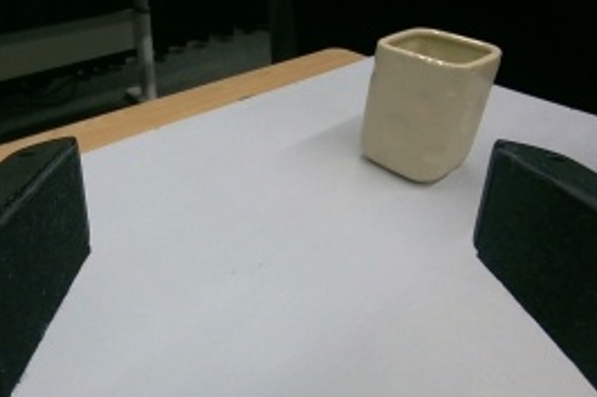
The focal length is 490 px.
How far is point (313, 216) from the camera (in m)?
0.38
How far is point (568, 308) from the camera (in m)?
0.08
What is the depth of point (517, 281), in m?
0.09
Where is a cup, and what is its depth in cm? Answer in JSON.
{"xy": [436, 66], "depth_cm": 36.0}
